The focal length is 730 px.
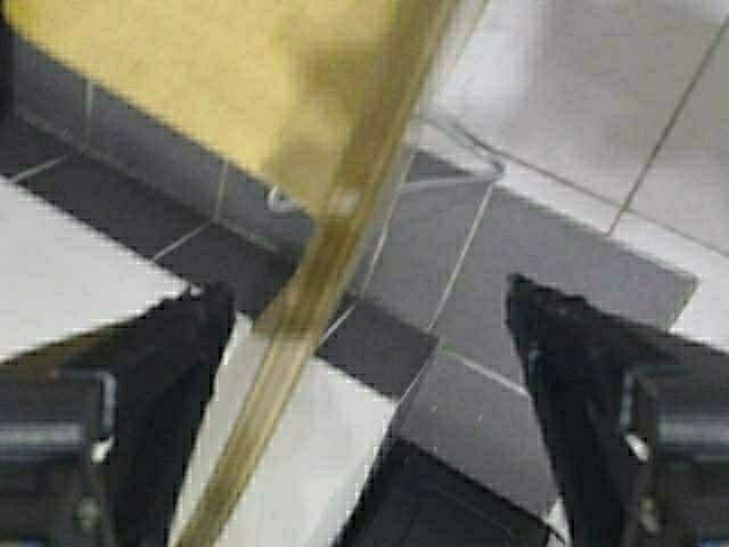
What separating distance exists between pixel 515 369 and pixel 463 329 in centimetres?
9.2

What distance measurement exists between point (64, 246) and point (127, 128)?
0.232m

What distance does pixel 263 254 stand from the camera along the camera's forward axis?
3.662 feet

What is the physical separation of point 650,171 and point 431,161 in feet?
0.896

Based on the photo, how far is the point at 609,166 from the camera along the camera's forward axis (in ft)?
2.821

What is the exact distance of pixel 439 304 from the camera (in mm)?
1039

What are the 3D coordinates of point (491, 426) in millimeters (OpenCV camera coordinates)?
(137, 252, 1084)

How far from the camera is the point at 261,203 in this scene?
1092mm

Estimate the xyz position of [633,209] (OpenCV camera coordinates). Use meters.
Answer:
(0.280, -0.056, 0.875)

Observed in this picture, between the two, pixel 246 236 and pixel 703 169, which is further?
pixel 246 236

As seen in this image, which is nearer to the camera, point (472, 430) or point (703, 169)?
point (703, 169)

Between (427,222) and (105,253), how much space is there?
0.441 meters

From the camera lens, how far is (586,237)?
2.995 ft

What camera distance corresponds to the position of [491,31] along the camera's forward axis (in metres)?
0.851

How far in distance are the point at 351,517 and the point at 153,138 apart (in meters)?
0.640

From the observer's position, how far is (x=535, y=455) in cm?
107.1

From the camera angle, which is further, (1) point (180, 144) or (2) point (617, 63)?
(1) point (180, 144)

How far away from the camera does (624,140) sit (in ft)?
2.757

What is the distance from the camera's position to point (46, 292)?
91.7 centimetres

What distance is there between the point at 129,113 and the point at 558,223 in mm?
663

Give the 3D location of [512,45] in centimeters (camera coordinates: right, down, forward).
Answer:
(13.1, -24.3, 84.7)
